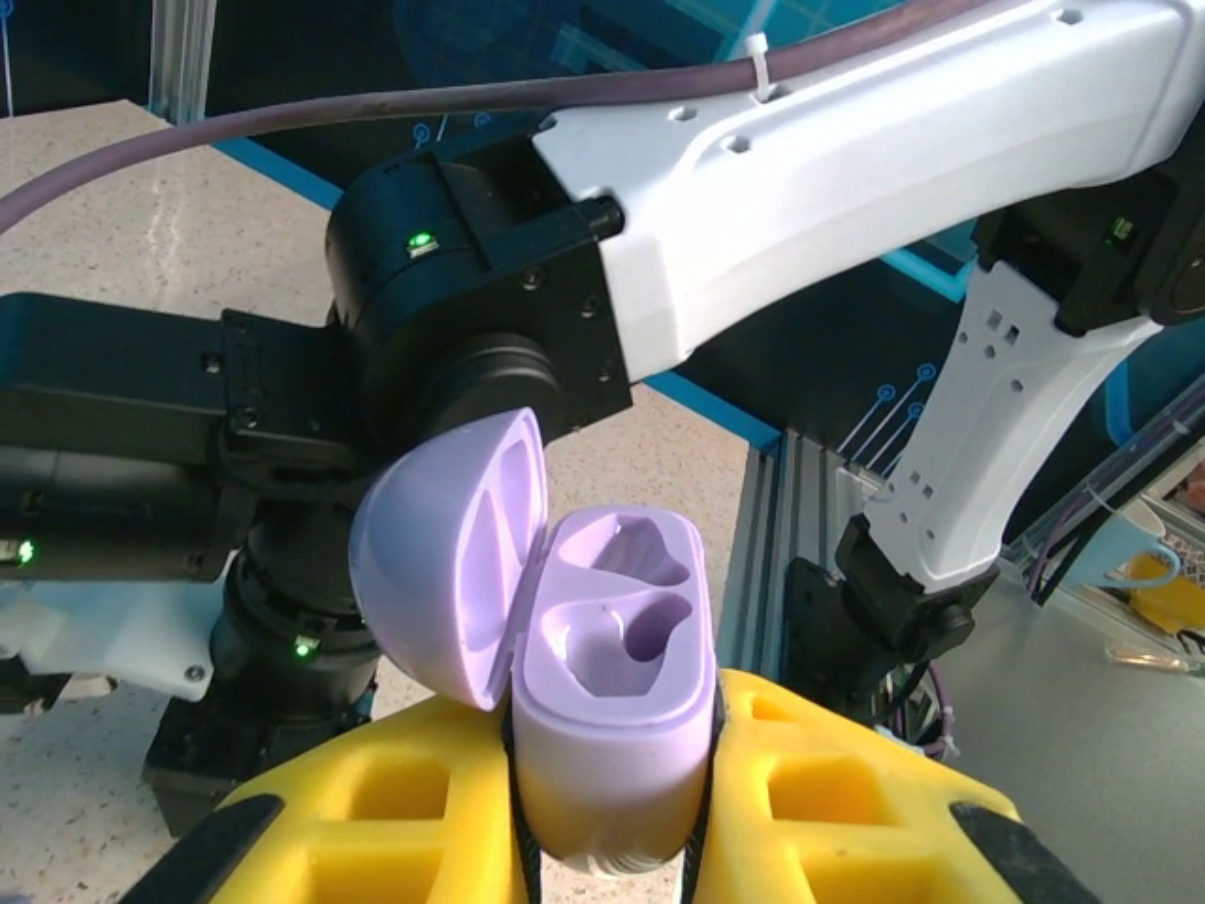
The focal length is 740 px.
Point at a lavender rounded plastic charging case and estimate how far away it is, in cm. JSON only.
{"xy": [588, 616], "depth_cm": 7.8}
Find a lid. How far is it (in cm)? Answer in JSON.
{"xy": [449, 526], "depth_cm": 6.9}
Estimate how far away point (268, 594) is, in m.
0.222
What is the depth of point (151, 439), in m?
0.168
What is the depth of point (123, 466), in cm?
17.1
